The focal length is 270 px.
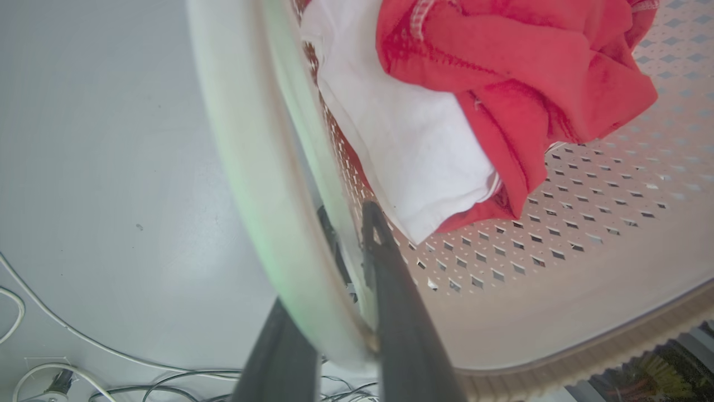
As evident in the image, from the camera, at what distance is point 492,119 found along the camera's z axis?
0.15 metres

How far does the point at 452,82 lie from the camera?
0.13 metres

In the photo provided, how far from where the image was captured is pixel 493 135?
0.491 ft

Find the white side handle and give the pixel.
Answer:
[245,168]
